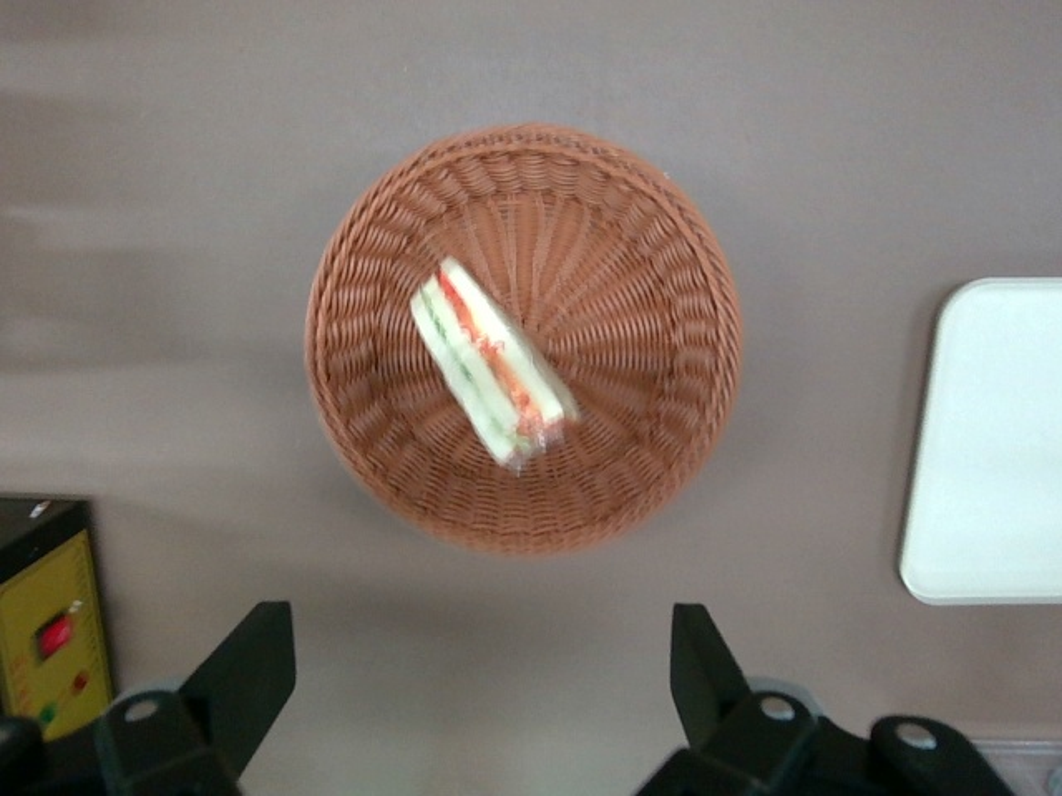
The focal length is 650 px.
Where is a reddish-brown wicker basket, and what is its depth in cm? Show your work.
Pixel: (584, 241)
Edge pixels: (376, 182), (671, 496)
Size in the image = sqrt((671 - 376)^2 + (496 - 182)^2) = 431 px
Actual size: about 29.0 cm
Distance from the camera = focal length * actual size / size in the image = 650 * 29.0 / 431 = 43.7 cm
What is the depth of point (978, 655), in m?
0.56
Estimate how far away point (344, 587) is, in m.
0.54
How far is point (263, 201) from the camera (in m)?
0.46
